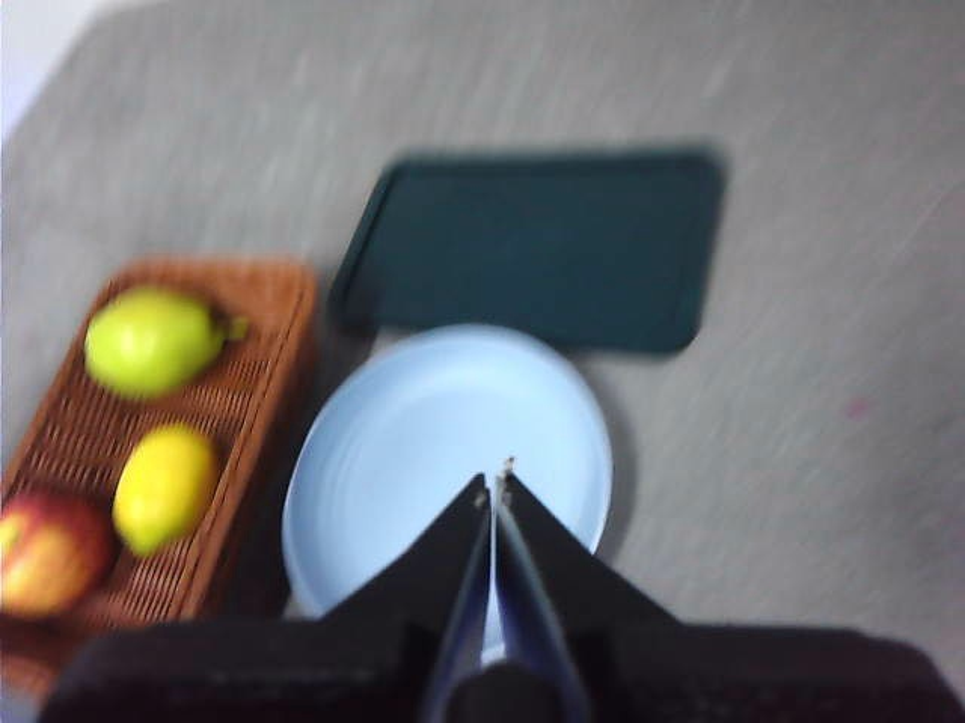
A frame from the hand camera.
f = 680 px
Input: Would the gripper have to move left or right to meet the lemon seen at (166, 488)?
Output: left
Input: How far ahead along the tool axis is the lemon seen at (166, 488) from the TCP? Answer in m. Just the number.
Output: 0.257
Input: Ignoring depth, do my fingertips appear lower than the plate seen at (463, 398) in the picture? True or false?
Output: true
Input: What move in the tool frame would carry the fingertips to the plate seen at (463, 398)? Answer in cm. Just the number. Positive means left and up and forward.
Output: (2.0, -10.9, 29.3)
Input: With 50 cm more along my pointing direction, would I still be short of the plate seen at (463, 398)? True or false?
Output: false
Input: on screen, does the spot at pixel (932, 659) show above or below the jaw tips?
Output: below
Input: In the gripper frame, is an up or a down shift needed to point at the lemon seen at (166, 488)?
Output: down
